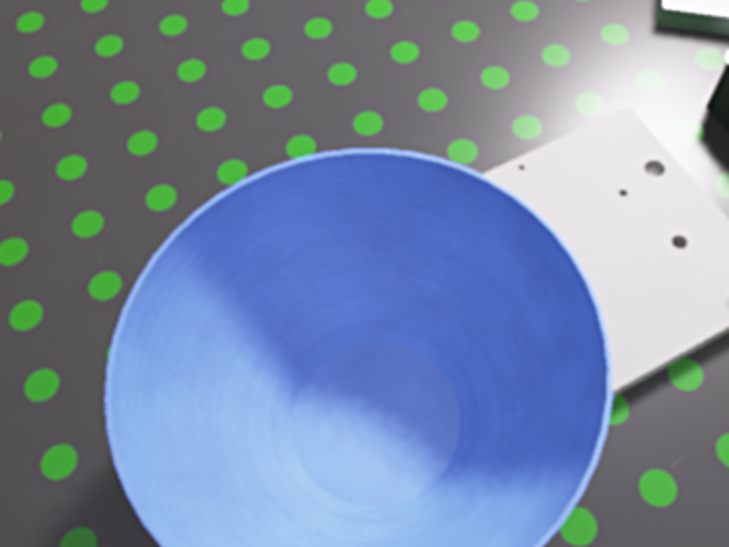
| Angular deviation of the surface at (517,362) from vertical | 38 degrees |
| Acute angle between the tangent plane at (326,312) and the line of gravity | 44 degrees |
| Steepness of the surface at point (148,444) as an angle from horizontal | 74 degrees |
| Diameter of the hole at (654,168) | 0.014 meters |
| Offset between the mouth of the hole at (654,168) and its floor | 0.007 meters |
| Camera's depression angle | 62 degrees |
